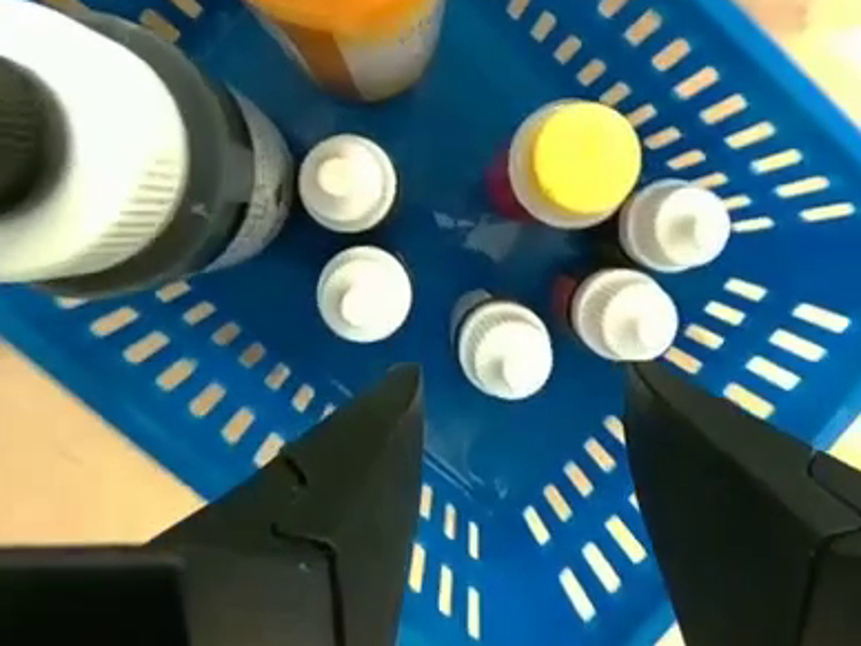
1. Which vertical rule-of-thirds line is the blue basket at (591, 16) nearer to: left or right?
right
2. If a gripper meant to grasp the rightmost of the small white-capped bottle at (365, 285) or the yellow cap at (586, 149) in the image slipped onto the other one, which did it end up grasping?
the small white-capped bottle
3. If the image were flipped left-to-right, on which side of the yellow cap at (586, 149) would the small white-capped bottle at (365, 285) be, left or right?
right
